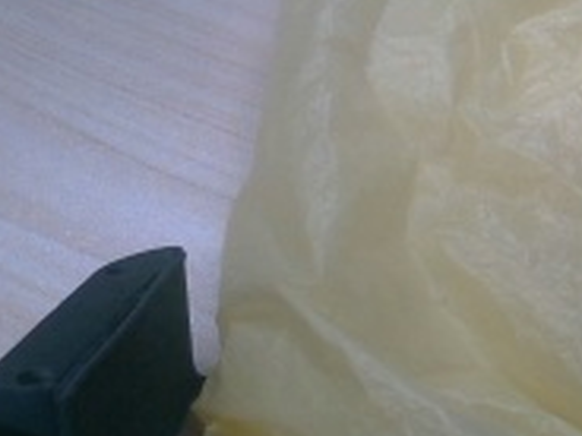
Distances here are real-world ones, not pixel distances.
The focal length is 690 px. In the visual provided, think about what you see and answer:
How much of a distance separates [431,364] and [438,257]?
16 mm

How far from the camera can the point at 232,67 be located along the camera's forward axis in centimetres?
14.3

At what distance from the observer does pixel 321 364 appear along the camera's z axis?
86 millimetres

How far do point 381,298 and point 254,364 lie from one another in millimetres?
19

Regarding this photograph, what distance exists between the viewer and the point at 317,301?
3.60 inches

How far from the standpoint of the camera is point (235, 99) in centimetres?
13.8

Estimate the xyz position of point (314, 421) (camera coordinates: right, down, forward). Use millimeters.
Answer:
(3, 25, 82)

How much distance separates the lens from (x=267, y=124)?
0.117 m

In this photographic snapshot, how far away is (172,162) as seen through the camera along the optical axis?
13.2cm

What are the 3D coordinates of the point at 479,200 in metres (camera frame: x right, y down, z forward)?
(0.028, -0.003, 0.099)

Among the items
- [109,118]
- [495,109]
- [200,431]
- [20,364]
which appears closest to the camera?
[20,364]

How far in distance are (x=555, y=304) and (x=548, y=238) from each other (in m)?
0.010

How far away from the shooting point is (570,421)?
0.273 feet

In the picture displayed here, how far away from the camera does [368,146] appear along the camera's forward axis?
10.6 centimetres

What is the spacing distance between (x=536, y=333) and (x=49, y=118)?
0.331 feet

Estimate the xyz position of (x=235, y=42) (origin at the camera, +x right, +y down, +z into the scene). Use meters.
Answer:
(-0.011, -0.036, 0.147)

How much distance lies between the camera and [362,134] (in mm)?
108

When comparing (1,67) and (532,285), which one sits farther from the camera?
(1,67)

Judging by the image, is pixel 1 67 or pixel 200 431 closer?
pixel 200 431

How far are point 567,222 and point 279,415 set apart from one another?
0.049m

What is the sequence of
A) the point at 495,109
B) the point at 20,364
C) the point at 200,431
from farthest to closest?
the point at 495,109 > the point at 200,431 > the point at 20,364

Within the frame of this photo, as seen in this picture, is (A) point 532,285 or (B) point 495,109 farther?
(B) point 495,109

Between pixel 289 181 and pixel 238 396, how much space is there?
33 millimetres
